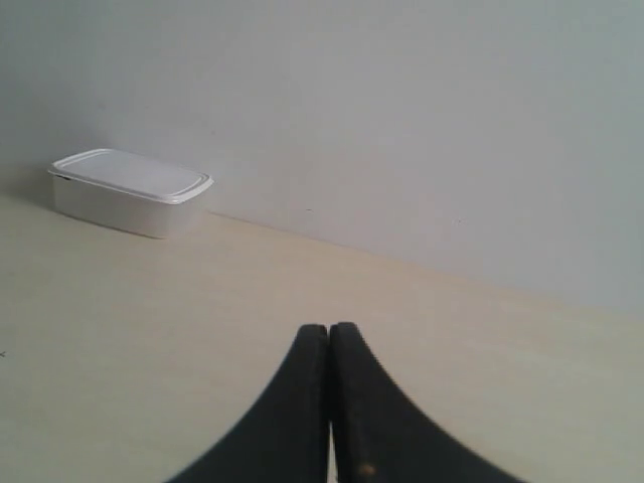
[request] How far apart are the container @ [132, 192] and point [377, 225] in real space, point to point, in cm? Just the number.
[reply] 32.8
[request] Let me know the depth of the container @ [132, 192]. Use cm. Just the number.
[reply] 61.2
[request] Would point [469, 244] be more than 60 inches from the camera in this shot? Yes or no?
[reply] No
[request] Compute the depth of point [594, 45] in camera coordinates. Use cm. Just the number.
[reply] 57.2
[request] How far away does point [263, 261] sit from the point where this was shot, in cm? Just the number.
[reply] 63.6
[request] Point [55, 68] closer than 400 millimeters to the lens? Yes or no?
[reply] No
